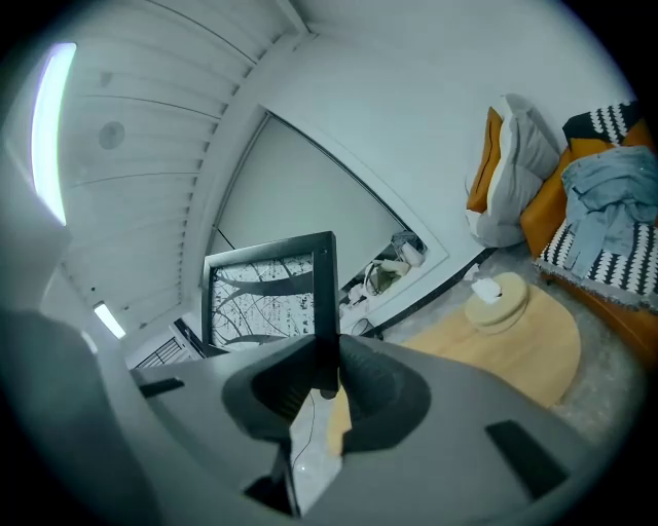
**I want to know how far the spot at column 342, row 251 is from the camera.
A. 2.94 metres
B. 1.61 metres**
B

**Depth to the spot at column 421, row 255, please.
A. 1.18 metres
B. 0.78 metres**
A

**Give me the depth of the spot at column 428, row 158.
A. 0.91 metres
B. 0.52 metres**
A

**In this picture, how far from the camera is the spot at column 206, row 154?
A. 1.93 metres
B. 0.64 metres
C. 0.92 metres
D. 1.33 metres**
D

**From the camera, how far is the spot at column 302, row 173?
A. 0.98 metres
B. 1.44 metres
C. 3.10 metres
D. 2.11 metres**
B

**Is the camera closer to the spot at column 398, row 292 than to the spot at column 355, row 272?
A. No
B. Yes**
B

